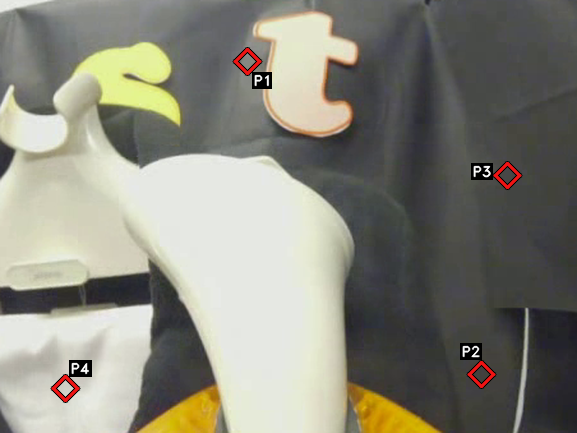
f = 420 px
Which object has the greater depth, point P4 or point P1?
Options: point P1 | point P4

point P1

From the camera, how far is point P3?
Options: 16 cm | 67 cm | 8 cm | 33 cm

67 cm

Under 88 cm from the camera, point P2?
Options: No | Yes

Yes

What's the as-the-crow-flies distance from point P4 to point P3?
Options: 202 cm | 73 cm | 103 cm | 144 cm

73 cm

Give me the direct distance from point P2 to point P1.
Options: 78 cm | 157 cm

78 cm

